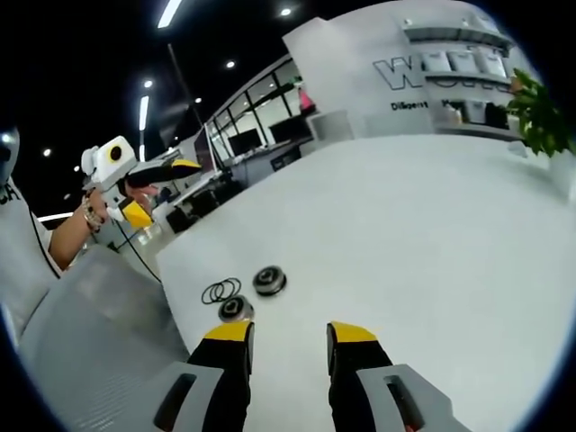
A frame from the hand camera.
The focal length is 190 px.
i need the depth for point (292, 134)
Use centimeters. Around 323.4 centimeters.
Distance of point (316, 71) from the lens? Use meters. Around 1.857 meters.
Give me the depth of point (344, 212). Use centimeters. Around 33.7 centimeters.
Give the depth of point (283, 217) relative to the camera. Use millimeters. Around 411 millimeters.
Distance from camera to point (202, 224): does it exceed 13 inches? Yes.
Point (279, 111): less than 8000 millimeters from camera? Yes.
